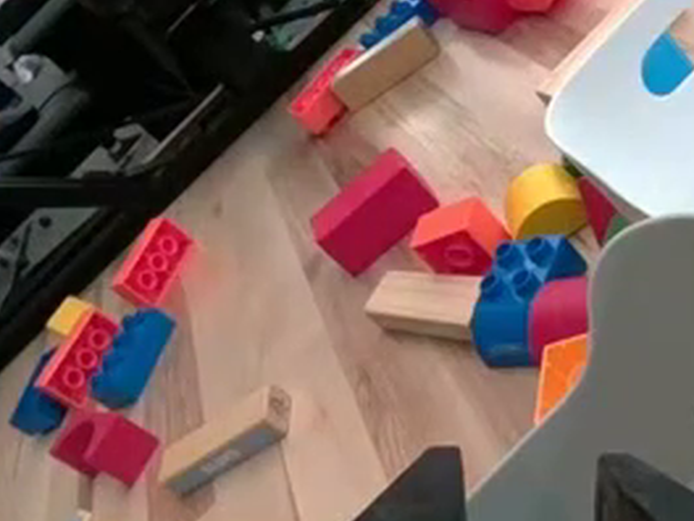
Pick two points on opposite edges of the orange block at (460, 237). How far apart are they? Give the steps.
Actual span: about 3.6 cm
Edge pixels: (428, 266), (489, 212)
Span in the image = sqrt((489 - 428)^2 + (266 - 212)^2) = 81 px
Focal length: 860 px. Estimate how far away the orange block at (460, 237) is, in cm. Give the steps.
Depth = focal length * actual span / span in the image = 860 * 3.6 / 81 = 38.2 cm
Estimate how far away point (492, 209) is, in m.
0.390
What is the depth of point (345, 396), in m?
0.378
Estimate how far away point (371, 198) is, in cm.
42.4
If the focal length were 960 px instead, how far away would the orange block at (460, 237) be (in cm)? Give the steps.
Depth = focal length * actual span / span in the image = 960 * 3.6 / 81 = 42.7 cm
